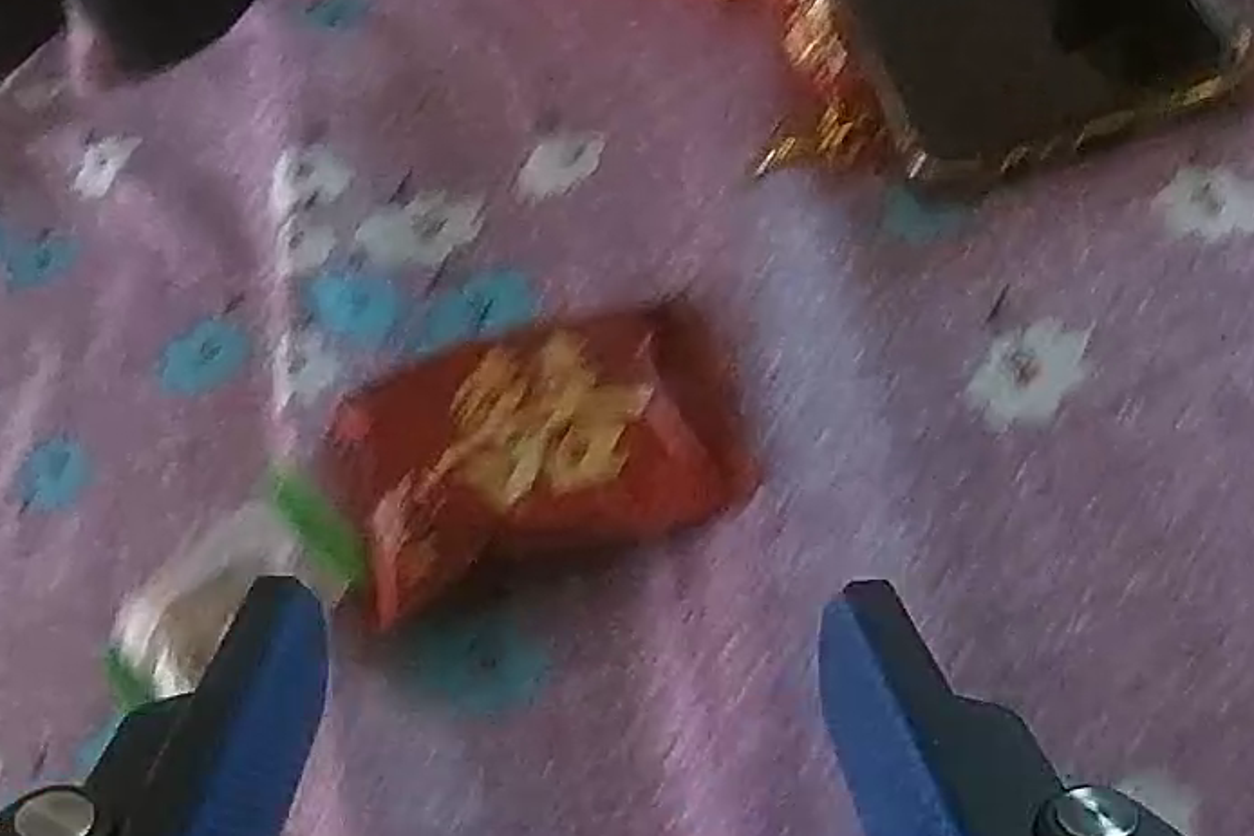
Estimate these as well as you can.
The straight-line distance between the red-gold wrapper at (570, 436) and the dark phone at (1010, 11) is 0.126 metres.
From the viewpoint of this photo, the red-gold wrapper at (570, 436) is 0.177 metres away.
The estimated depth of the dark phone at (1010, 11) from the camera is 0.210 metres.
